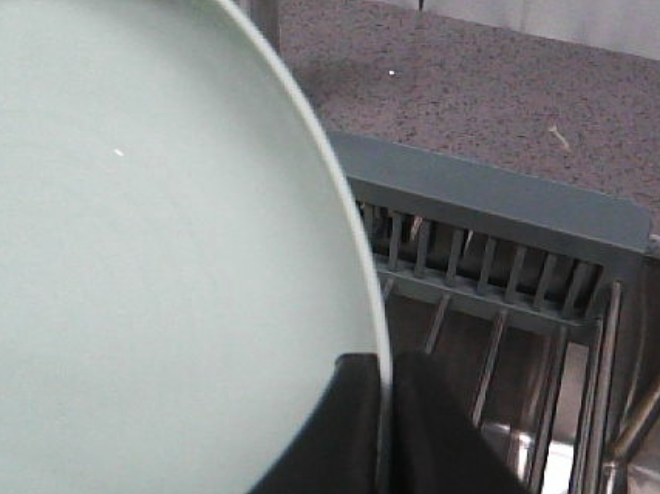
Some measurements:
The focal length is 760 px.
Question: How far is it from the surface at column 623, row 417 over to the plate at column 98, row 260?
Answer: 27cm

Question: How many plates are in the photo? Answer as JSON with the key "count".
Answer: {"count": 1}

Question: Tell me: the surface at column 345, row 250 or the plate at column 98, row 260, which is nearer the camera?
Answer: the surface at column 345, row 250

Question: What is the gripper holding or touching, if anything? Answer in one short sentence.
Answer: The gripper is holding a pale plate by its edge.

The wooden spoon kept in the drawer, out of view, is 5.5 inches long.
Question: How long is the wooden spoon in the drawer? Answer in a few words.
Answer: 5.5 inches

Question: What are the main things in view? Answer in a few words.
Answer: Plate, dish rack, speckled countertop, dark gripper

